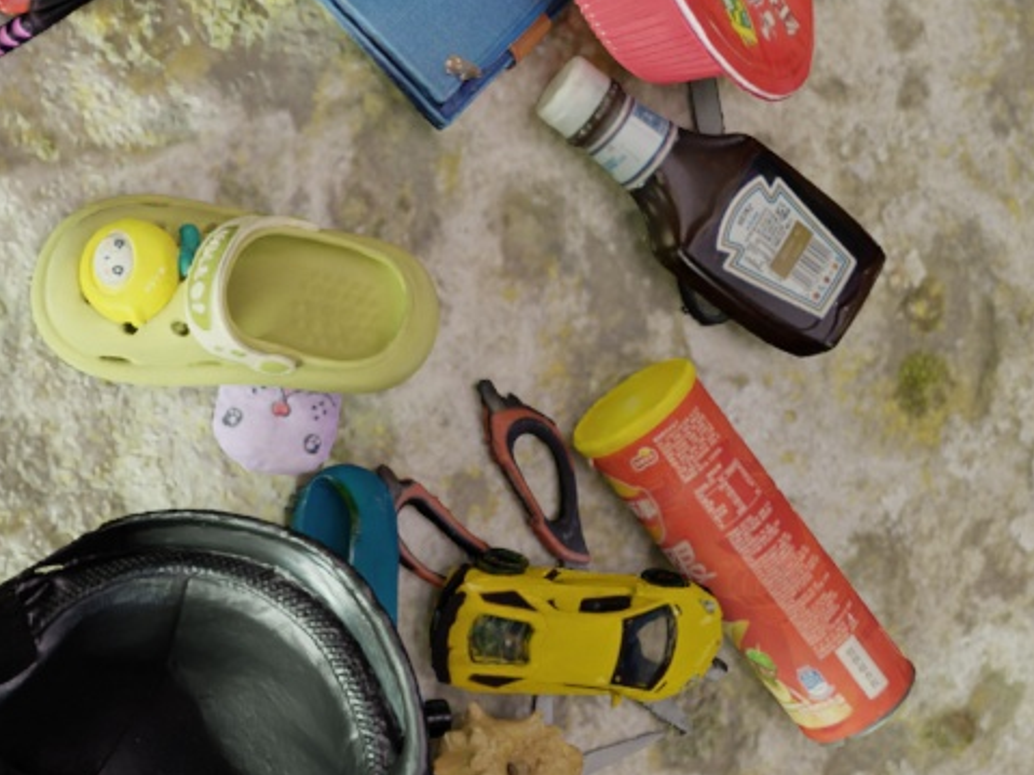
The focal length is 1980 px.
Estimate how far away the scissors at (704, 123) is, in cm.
104.5
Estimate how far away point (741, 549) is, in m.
0.992
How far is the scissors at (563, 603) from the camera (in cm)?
102.4
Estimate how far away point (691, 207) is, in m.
0.987
